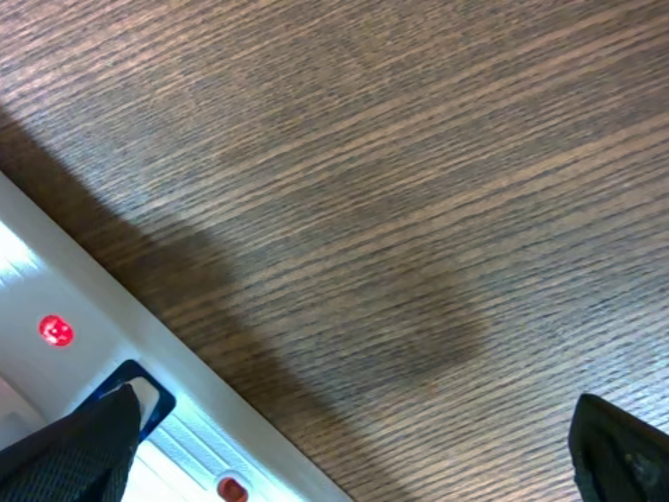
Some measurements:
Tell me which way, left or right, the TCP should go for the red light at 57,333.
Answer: left
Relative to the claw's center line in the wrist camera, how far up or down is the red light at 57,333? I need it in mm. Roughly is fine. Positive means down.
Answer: -13
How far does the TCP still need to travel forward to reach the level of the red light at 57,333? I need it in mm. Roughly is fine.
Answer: 11
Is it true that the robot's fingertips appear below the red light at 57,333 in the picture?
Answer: yes
